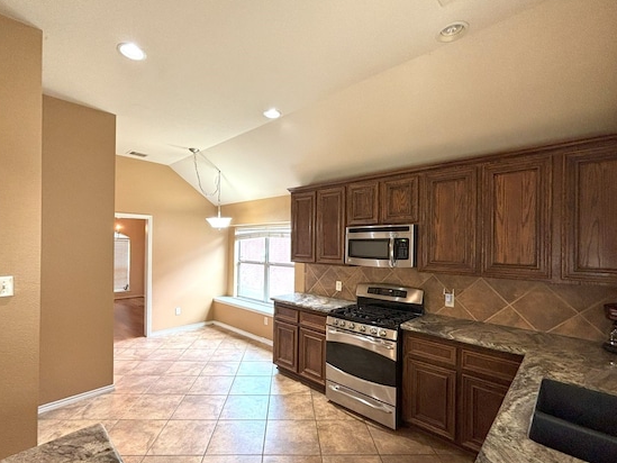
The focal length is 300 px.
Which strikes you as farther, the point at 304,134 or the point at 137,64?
the point at 304,134

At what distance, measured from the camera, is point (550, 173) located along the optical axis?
2242 mm

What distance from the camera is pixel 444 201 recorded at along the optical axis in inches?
108

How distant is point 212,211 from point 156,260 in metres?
1.44

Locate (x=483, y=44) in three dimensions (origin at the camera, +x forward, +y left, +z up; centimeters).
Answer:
(196, -109, 116)

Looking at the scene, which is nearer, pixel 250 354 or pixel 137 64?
pixel 137 64

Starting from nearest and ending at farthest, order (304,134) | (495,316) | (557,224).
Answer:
(557,224)
(495,316)
(304,134)

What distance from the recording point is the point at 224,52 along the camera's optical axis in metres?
2.05

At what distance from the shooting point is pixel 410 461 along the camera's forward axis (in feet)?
7.29

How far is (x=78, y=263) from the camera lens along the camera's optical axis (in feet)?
9.24

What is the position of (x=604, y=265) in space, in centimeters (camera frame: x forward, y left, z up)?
(204, -194, -23)

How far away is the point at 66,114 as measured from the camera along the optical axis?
9.09 feet

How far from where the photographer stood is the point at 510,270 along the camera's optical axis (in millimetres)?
2376

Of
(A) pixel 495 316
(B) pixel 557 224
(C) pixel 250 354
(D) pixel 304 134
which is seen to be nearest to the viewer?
(B) pixel 557 224

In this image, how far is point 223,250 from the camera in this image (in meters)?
5.91

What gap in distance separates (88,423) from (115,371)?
121 cm

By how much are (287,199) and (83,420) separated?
353 cm

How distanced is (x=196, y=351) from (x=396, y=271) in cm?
317

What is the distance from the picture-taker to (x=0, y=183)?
172 centimetres

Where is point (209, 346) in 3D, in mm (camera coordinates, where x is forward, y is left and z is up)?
(4524, 1577, -1833)

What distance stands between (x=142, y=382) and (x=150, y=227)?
253 centimetres

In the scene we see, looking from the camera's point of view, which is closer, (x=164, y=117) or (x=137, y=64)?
(x=137, y=64)

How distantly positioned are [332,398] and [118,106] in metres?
3.63
